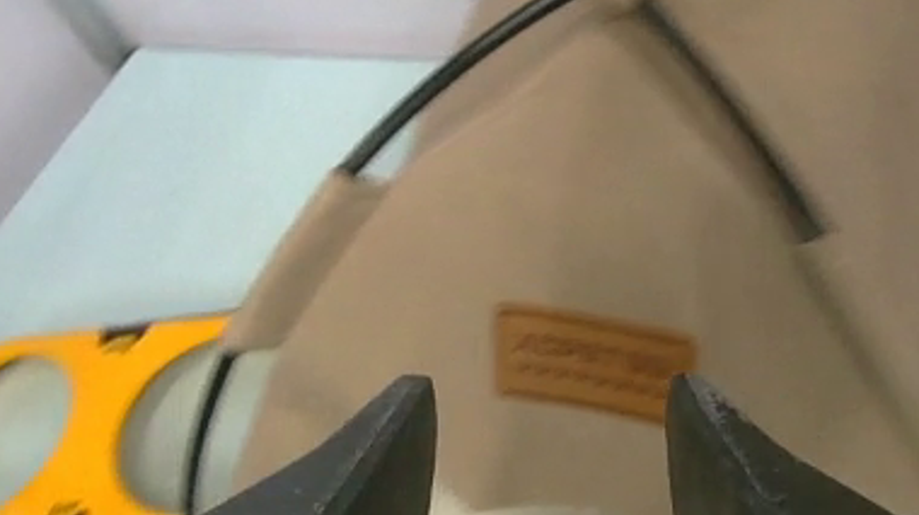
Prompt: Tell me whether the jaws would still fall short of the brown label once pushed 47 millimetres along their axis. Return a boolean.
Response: True

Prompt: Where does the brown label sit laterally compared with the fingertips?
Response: 3 millimetres right

